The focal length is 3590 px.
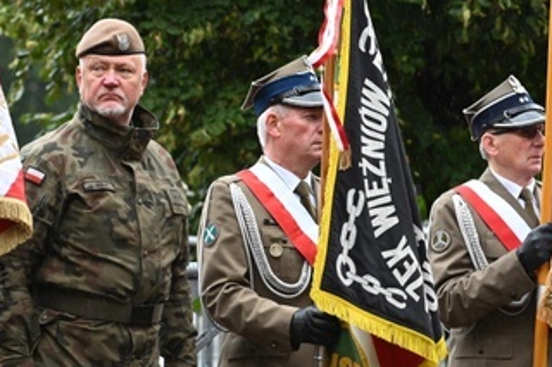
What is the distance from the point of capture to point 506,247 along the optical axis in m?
13.5

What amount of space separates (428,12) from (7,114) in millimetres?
13044

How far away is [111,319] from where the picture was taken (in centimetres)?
1225

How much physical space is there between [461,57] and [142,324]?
41.6ft

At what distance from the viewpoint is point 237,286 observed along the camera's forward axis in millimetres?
12542

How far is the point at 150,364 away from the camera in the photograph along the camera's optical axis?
40.9 feet

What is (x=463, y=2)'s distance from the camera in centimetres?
2309

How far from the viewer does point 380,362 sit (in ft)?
41.0

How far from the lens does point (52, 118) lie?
26437 mm

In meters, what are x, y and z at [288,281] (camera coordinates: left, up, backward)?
(-0.05, -0.35, -12.91)

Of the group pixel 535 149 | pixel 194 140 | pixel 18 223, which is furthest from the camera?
pixel 194 140

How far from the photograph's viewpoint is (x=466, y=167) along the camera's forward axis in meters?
24.7

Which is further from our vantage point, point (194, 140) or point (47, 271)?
point (194, 140)

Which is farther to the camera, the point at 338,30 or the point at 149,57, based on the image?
the point at 149,57

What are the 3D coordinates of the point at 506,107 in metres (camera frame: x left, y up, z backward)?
(-0.88, 0.29, -13.72)

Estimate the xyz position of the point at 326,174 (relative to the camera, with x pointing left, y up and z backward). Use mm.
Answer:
(-175, 30, -12354)

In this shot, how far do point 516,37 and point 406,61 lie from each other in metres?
0.79

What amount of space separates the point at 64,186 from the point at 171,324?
883 mm

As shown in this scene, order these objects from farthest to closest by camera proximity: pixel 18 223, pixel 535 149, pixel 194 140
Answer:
pixel 194 140, pixel 535 149, pixel 18 223

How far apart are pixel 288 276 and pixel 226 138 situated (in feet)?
38.2

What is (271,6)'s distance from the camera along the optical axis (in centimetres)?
2408

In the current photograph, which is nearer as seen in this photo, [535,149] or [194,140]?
[535,149]

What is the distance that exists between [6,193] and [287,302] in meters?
1.69
